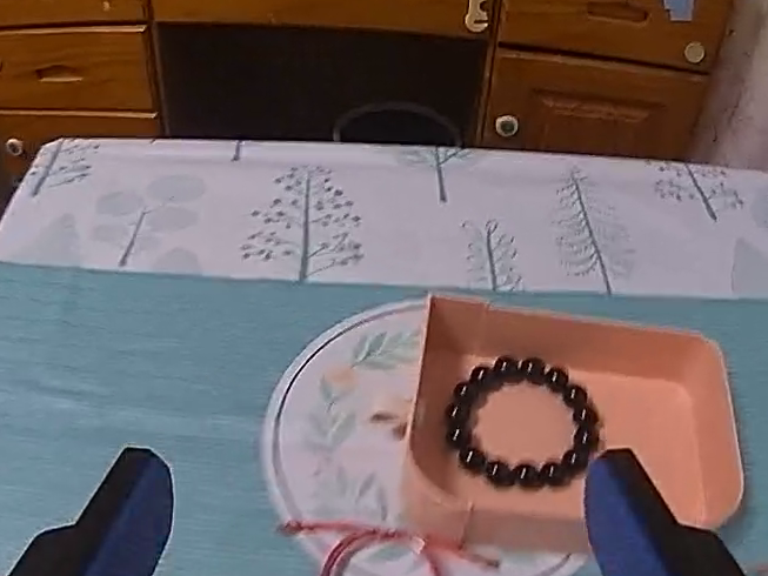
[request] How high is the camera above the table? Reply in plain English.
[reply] The lens's height over the table is 0.344 metres.
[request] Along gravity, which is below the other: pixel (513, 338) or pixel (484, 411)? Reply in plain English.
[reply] Of pixel (513, 338) and pixel (484, 411), pixel (484, 411) is lower.
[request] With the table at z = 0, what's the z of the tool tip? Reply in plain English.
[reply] To bring its tips level with the table, the hand must descend 0.229 metres.
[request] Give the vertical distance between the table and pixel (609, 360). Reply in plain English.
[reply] Relative to the table, the height of pixel (609, 360) is 0.016 metres.
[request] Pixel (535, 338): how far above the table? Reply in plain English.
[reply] Measured up from the table, pixel (535, 338) is at 0.026 metres.
